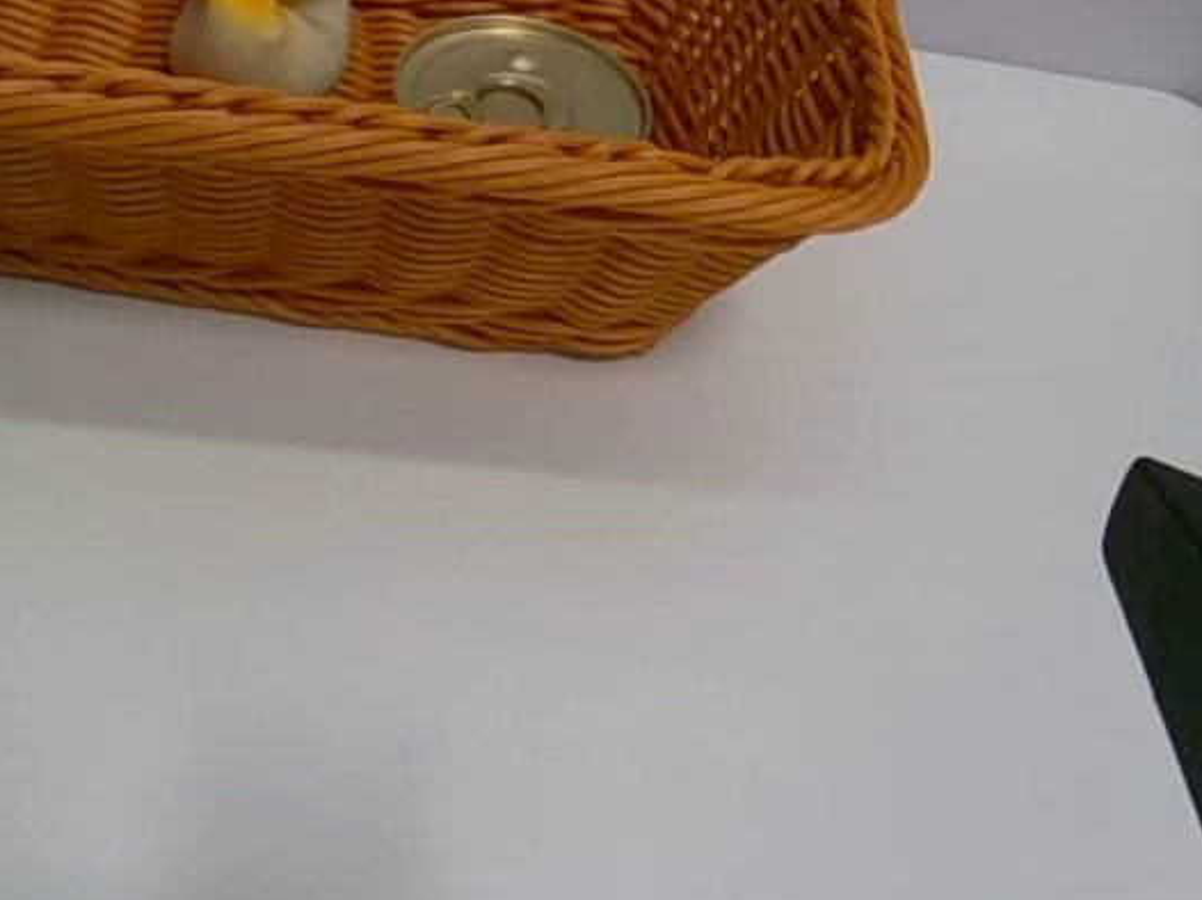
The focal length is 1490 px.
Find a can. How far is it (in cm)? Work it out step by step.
Position in the image: (503, 69)
Endpoints: (400, 57), (641, 85)
Apparent size = √((641 - 400)² + (85 - 57)²) = 243 px
Actual size ≈ 6.4 cm
Distance from the camera = focal length · actual size / apparent size = 1490 · 6.4 / 243 = 39.2 cm
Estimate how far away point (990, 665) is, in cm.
36.3
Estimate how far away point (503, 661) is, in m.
0.340
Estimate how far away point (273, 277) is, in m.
0.373
